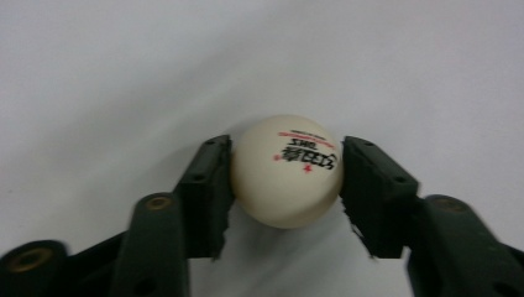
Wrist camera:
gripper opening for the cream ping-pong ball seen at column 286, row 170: 3.4 centimeters
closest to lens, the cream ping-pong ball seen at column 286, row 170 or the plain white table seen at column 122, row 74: The cream ping-pong ball
